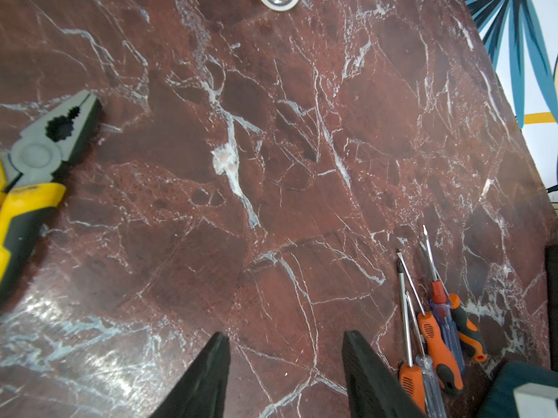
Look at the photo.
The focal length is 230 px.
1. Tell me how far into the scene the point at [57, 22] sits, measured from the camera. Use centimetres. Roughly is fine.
15 centimetres
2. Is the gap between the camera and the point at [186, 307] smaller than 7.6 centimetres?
no
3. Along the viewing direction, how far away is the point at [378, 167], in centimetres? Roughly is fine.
25 centimetres
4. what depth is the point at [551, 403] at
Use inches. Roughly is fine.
5 inches
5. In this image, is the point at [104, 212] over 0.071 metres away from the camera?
yes
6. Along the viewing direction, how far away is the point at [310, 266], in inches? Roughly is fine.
8 inches
